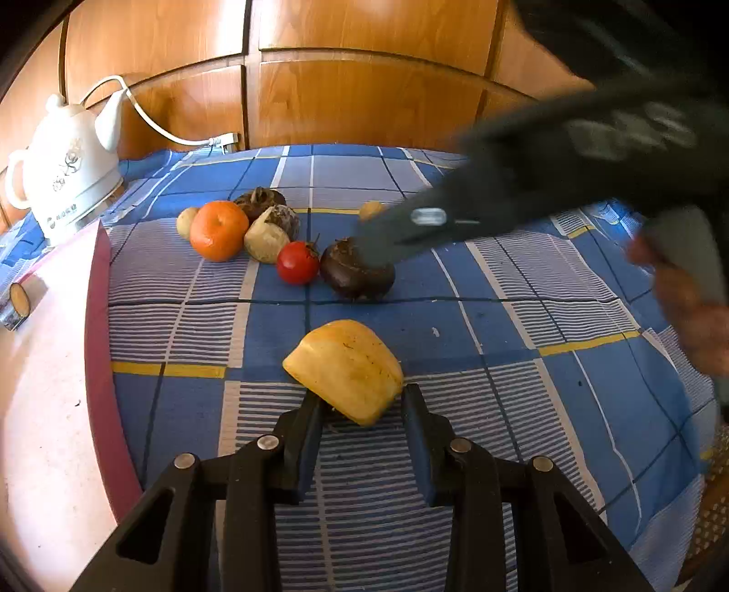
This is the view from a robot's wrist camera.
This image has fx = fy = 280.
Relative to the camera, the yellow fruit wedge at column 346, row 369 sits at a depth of 10.1 cm.
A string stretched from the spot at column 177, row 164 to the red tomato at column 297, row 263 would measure 34.7 cm.
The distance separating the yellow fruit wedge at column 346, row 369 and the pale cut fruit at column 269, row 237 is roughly 10.4 cm.
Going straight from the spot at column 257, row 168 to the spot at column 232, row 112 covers 15.9 cm.
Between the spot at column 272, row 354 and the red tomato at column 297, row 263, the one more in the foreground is the spot at column 272, row 354.
